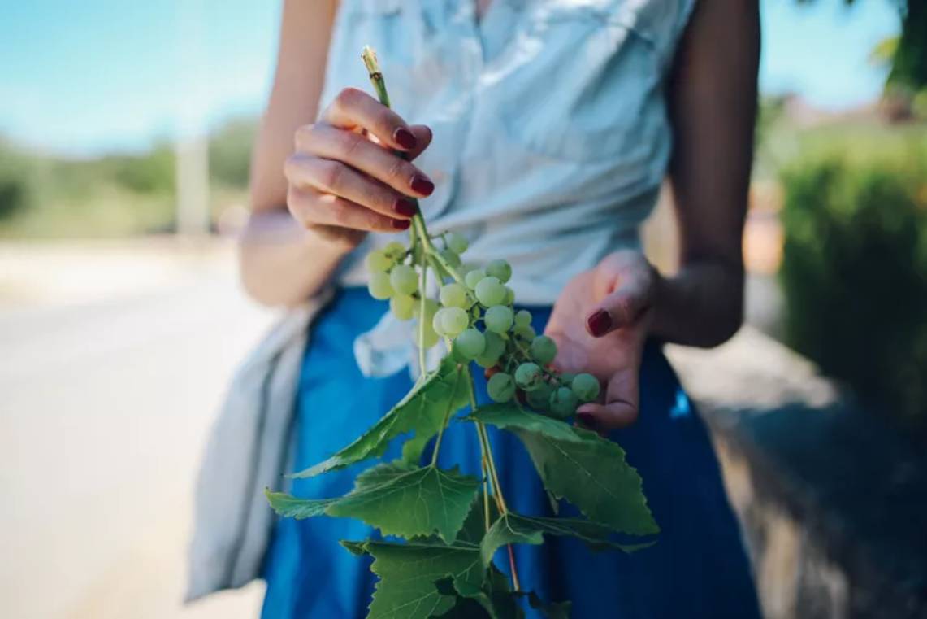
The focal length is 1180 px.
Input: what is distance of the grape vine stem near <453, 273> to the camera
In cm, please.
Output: It's 62.5 cm away.
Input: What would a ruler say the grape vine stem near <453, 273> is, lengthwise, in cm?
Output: Roughly 29.7 cm.
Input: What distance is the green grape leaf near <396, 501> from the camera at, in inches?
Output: It's about 22.8 in away.
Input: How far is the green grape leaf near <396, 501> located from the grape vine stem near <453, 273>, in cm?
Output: 12.6 cm or so.
